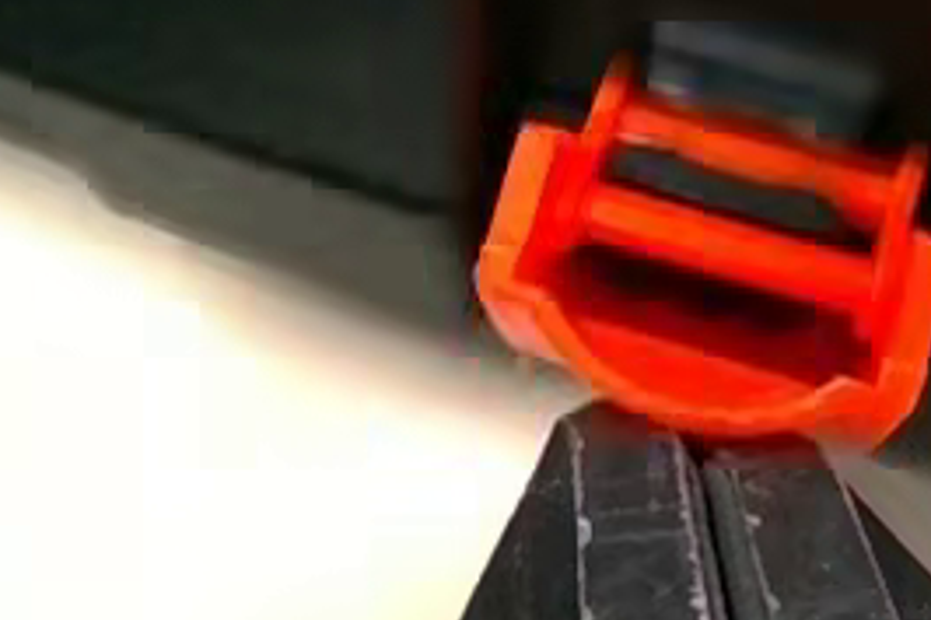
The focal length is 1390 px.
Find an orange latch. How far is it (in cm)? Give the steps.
Pixel: (708, 257)
Opposite edges: (673, 429), (755, 125)
Span in the image = √((755 − 673)² + (429 − 125)²) = 315 px
Actual span ≈ 2.1 cm
Depth = focal length × actual span / span in the image = 1390 × 2.1 / 315 = 9.3 cm
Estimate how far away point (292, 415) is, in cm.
13.5
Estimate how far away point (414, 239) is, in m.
0.11
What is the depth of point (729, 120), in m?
0.10
